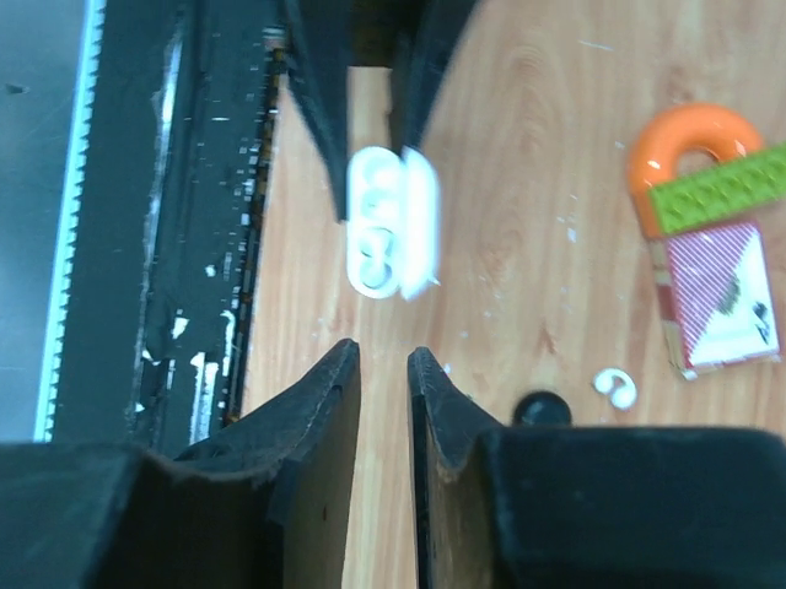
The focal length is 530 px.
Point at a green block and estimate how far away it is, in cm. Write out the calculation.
Position in the image: (758, 178)
Edges: (721, 165), (738, 213)
Apparent size = sqrt((738 - 721)^2 + (213 - 165)^2) = 51 px
True size ≈ 3.3 cm
Depth = focal length * true size / apparent size = 530 * 3.3 / 51 = 34.3 cm
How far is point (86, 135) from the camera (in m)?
0.358
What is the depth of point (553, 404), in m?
0.344
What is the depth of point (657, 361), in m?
0.362
